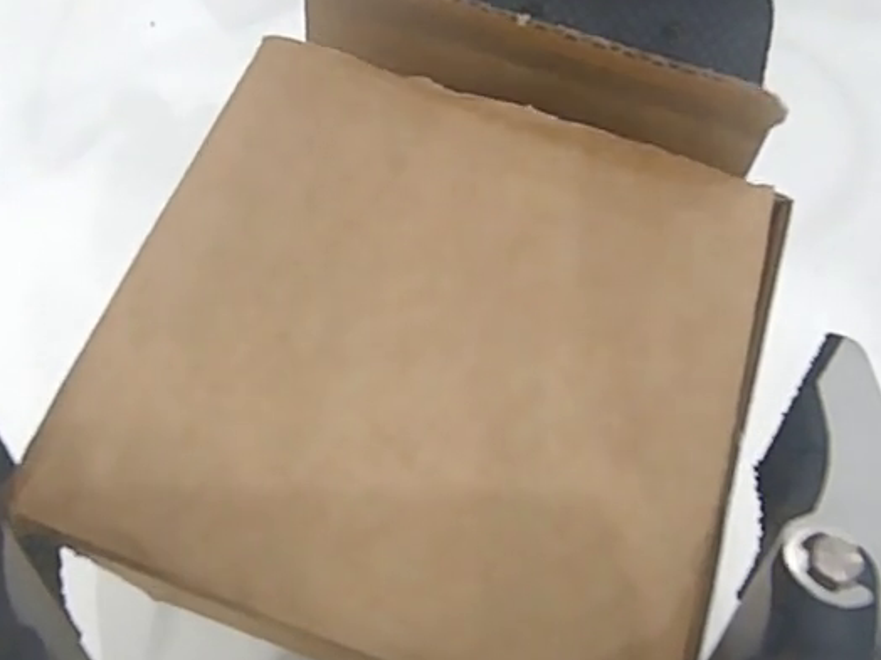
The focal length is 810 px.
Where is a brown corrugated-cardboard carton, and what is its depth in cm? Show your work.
Location: (416, 390)
Edges: (141, 248), (735, 444)
Size in pixels = √((735 - 141)² + (444 - 248)²) = 626 px
Real size ≈ 8.0 cm
Distance = focal length · real size / size in pixels = 810 · 8.0 / 626 = 10.4 cm
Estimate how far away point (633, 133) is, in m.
0.118
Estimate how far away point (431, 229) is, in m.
0.110
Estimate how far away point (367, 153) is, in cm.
11.6
